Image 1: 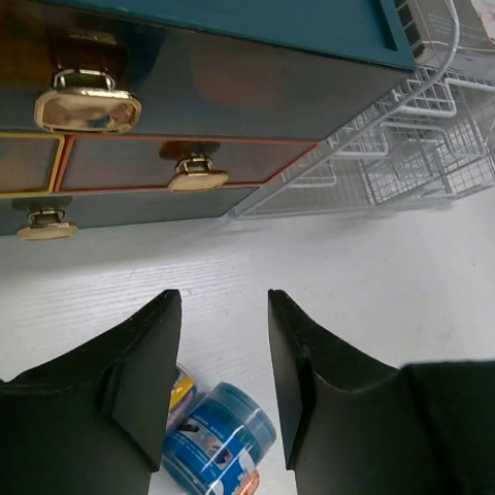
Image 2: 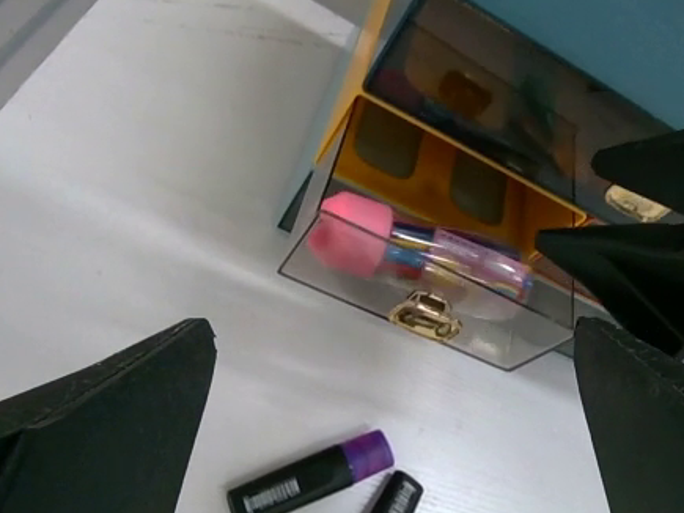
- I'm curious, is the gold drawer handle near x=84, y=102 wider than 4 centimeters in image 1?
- nope
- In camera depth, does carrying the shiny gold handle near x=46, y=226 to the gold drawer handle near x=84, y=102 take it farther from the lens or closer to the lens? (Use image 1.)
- closer
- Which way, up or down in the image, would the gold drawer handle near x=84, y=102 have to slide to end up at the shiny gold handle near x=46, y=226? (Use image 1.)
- down
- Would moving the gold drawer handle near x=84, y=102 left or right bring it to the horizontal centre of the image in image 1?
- right
